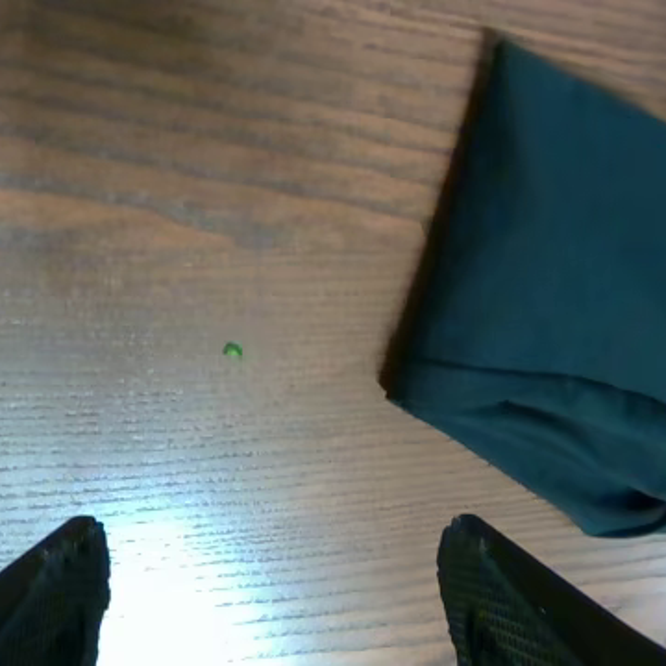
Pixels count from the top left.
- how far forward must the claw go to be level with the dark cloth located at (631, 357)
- I'd say 180 millimeters.
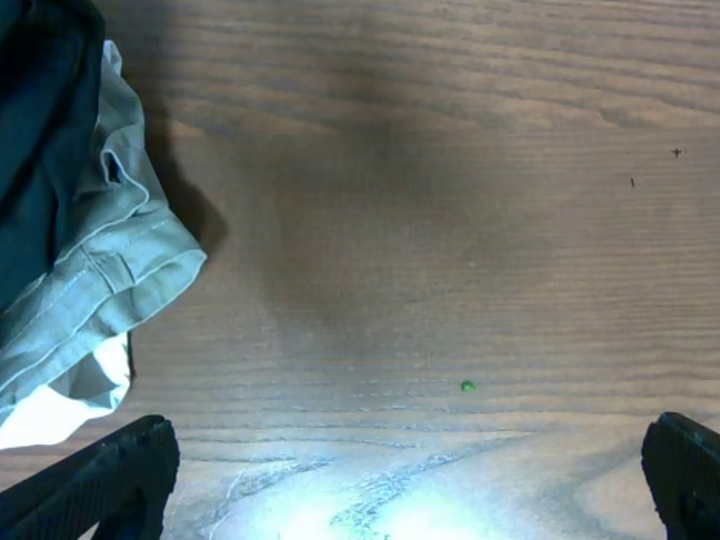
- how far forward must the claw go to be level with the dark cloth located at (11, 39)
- I'd say 99 millimeters.
